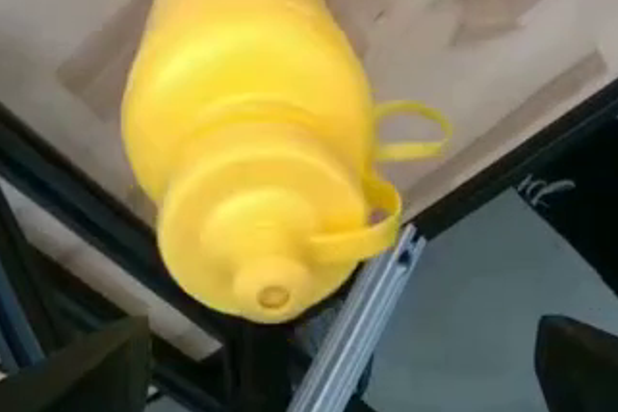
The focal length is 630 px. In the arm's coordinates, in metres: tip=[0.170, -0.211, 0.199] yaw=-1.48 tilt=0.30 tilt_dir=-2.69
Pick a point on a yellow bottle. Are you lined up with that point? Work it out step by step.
Yellow bottle: at (251, 116)
Where the gripper would land: (326, 244)
Offset right in the image ≈ -0.013 m
Offset up in the image ≈ 0.018 m
Image right, in the arm's axes = (cos(yaw), sin(yaw)) = (cos(-1.48), sin(-1.48)) = (0.091, -0.996)
Image up, in the arm's axes = (-sin(yaw), cos(yaw)) = (0.996, 0.091)
Move = offset right · image right + offset up · image up = -0.013 · (0.091, -0.996) + 0.018 · (0.996, 0.091) = (0.017, 0.015) m
Goal = tip + move = (0.170, -0.211) + (0.017, 0.015) = (0.187, -0.196) m
Distance to move = √(0.017² + 0.015²) = 0.023 m
Lined up (within 0.02 m)? 0.023 ≥ 0.02, so no
